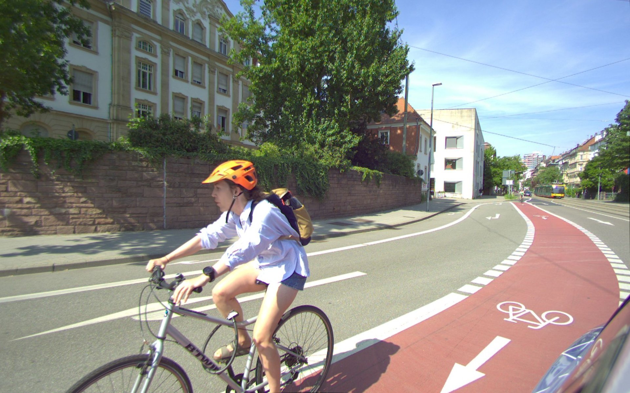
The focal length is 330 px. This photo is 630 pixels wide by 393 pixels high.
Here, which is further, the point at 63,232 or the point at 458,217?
the point at 458,217

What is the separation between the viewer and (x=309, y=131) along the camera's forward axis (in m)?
19.5

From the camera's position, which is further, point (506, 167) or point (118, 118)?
point (506, 167)

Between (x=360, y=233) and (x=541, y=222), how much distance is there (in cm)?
1035

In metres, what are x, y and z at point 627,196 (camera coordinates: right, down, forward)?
(54.42, 0.53, 56.01)

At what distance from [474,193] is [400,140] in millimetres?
23913

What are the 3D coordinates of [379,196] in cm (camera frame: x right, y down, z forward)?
(423, 21, 2021)

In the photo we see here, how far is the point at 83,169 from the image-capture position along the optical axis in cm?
916

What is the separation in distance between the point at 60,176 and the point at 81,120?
21.0 meters

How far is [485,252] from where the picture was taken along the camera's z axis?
320 inches

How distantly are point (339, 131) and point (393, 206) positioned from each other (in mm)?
6687

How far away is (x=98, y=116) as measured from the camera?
27.0 metres

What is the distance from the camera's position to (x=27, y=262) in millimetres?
6196

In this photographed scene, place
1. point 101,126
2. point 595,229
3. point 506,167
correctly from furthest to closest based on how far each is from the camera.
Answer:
1. point 506,167
2. point 101,126
3. point 595,229

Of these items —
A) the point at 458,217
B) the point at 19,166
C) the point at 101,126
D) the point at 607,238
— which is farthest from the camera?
the point at 101,126

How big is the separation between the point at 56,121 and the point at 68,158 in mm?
20244

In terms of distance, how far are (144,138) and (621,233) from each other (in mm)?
17474

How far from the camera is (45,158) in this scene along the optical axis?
864cm

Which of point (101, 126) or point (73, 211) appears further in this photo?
point (101, 126)

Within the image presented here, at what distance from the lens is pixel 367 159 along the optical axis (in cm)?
2414

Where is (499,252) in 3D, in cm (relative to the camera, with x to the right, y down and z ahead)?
(471, 145, 812)

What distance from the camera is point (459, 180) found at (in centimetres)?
5118

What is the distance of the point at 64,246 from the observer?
756 cm
